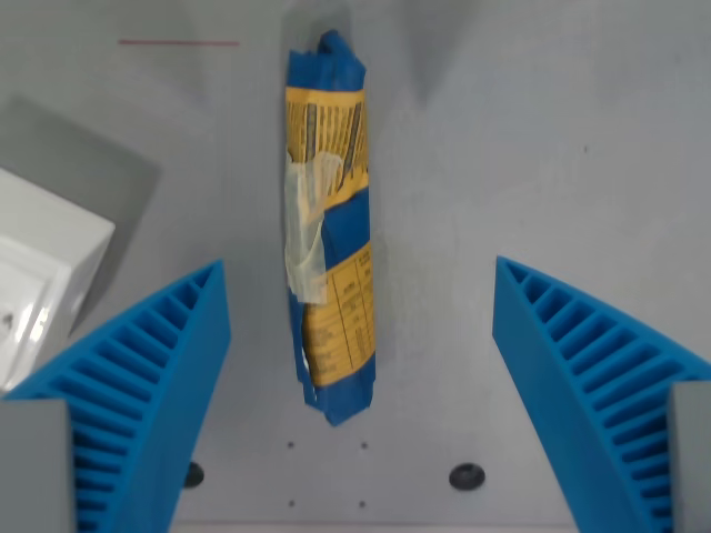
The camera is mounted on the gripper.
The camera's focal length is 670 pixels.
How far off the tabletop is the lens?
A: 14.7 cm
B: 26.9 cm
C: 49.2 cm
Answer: B
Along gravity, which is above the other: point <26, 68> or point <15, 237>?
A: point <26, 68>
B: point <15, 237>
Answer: B
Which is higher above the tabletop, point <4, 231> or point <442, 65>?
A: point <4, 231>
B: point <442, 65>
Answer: A
